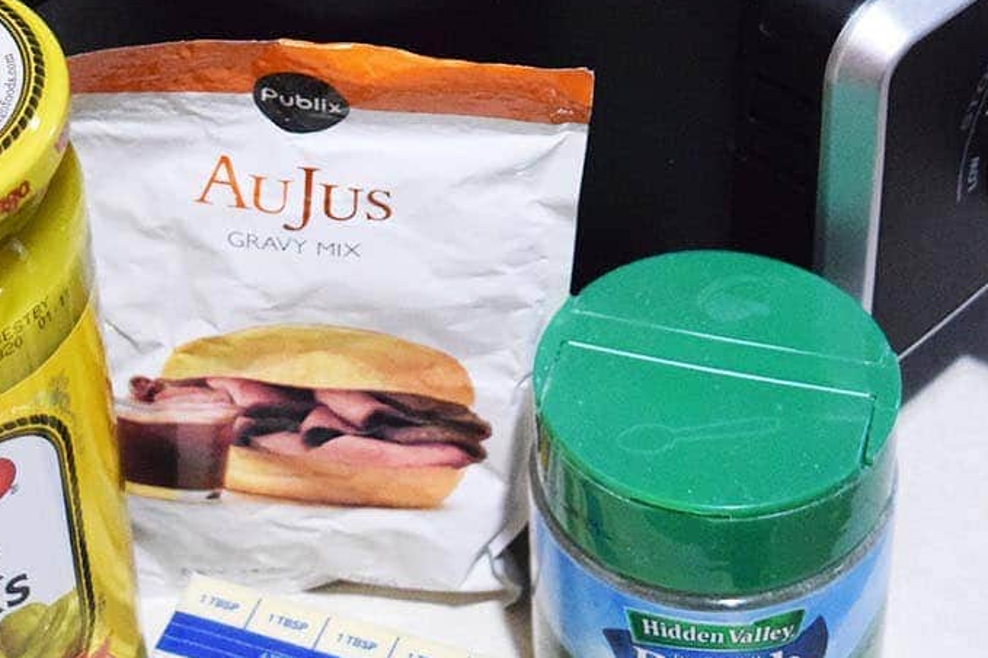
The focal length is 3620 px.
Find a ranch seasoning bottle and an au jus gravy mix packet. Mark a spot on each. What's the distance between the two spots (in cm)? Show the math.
Ranch seasoning bottle: at (718, 492), depth ≈ 67.0 cm
Au jus gravy mix packet: at (328, 300), depth ≈ 72.5 cm
Offset in the image plane ≈ 8.0 cm
Depth offset = 72.5 − 67.0 = 5.5 cm
Total distance = √(offset in the image plane² + depth offset²) = √(8.0² + 5.5²) = 9.7 cm
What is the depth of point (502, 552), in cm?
75.8
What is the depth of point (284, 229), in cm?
71.8
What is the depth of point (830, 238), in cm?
73.9
